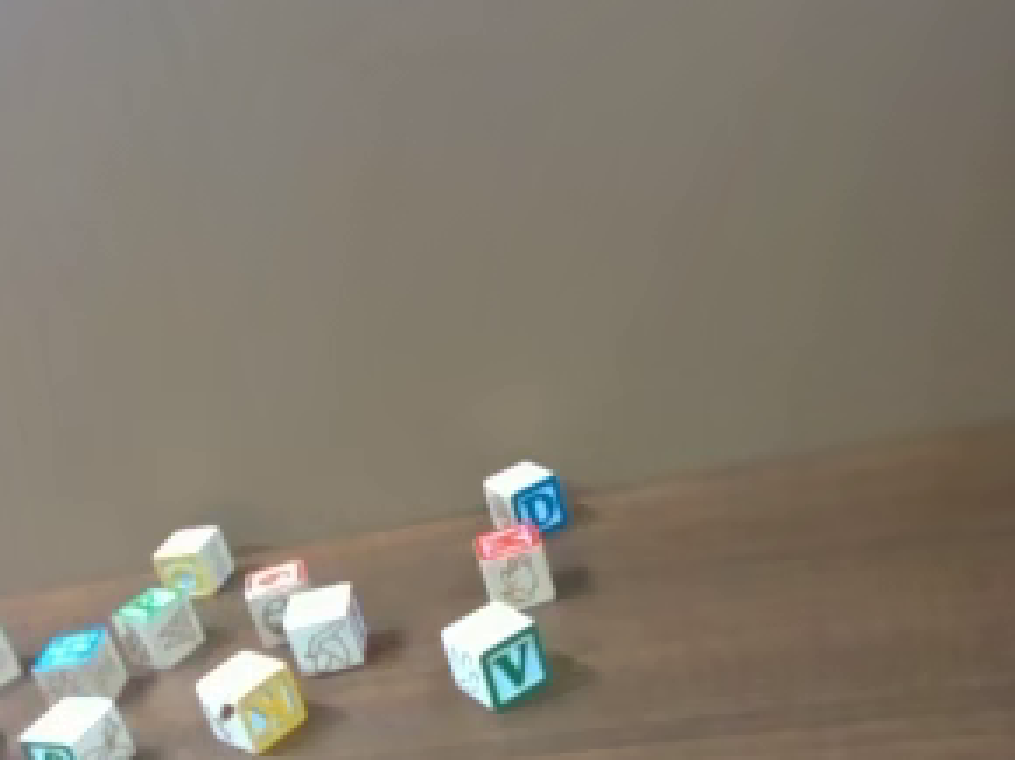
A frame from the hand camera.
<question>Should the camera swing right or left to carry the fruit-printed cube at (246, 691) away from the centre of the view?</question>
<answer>right</answer>
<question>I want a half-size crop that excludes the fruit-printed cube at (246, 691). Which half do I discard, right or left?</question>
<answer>left</answer>
